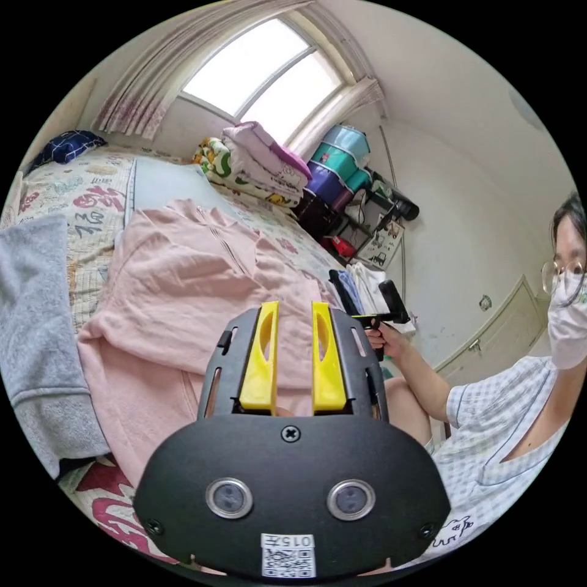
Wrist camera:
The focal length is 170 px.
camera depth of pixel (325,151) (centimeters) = 223.5
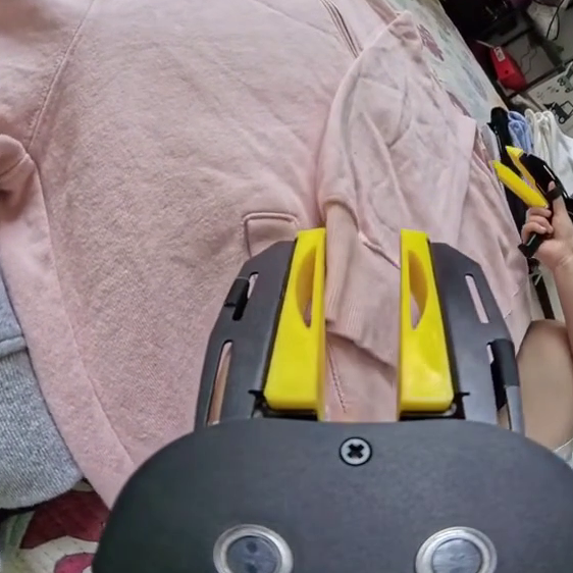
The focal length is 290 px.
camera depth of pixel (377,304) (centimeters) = 30.1
